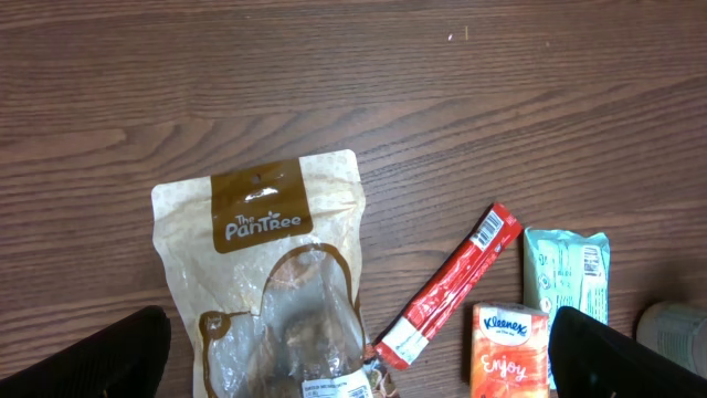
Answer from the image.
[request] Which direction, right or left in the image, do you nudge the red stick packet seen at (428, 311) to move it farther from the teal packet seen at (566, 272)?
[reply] left
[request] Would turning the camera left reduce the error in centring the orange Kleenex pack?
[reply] no
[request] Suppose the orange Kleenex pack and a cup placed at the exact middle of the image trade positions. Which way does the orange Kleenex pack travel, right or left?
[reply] left
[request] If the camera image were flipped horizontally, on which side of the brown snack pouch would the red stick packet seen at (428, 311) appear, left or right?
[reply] left
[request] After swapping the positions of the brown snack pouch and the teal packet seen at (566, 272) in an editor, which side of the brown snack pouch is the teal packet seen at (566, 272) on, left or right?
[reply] left
